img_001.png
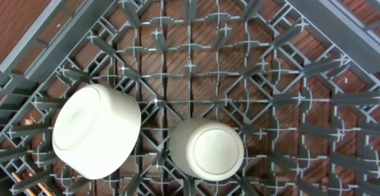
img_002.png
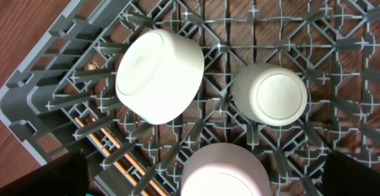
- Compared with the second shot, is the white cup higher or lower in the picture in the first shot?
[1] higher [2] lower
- [2]
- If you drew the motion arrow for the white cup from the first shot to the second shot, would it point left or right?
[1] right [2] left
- [1]
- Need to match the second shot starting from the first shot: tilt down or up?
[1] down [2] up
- [1]
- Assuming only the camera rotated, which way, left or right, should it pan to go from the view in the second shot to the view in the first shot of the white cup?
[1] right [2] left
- [1]
